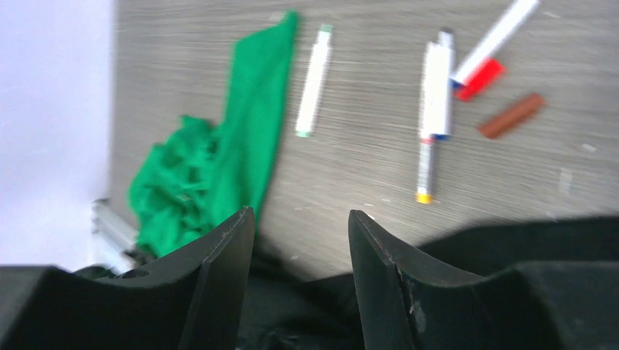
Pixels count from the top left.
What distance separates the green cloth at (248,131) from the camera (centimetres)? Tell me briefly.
The camera is 36.3 cm from the green cloth at (248,131).
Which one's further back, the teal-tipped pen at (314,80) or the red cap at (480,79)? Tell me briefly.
The teal-tipped pen, by depth.
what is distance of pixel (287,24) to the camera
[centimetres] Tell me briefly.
Its depth is about 32.7 cm.
